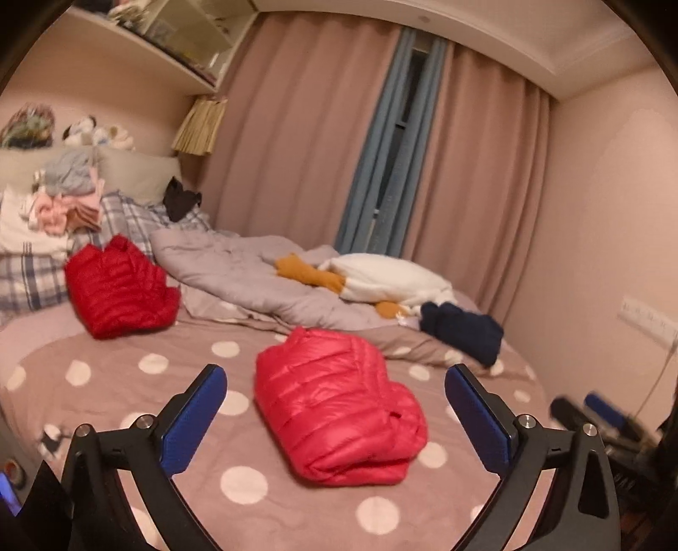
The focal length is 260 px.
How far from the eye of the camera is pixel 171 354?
1.579ft

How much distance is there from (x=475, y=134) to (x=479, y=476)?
1.672 meters

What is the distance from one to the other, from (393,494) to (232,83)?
2134mm

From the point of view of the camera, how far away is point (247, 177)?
1451 mm

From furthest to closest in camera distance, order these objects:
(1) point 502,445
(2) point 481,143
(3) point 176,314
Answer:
(2) point 481,143, (3) point 176,314, (1) point 502,445

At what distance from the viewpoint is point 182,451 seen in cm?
6.3

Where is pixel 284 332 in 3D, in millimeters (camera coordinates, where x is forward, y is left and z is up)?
(723, 149, -116)

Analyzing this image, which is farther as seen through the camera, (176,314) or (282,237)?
(282,237)

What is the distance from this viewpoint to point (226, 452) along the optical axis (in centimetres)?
31.6

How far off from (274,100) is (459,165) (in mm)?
1208

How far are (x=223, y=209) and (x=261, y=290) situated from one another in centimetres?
98.3

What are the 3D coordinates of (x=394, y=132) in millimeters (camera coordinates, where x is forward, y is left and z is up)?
(1347, -343, 954)

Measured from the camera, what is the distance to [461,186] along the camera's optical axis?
4.359 feet

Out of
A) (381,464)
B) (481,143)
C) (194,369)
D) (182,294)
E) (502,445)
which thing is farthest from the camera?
(481,143)

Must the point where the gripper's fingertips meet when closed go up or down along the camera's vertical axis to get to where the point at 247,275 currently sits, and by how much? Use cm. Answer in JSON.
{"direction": "up", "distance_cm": 9.2}

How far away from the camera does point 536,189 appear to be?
1.265 metres

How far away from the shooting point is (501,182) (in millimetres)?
1285

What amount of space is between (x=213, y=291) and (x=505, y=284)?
1649 millimetres

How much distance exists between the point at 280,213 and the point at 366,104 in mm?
859

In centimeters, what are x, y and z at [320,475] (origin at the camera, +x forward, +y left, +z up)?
(28.3, 2.2, -24.2)

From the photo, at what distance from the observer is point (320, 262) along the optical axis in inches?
41.07

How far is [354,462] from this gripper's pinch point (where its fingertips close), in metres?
0.259

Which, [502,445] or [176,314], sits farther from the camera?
[176,314]

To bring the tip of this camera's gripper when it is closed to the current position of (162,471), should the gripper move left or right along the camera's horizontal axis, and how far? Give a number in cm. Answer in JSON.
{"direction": "left", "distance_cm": 4.6}

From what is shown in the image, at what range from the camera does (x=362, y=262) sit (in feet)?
3.136

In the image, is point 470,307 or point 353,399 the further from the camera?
point 470,307

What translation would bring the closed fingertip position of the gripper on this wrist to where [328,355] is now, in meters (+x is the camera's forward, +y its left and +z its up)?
(0.314, 0.016, -0.077)
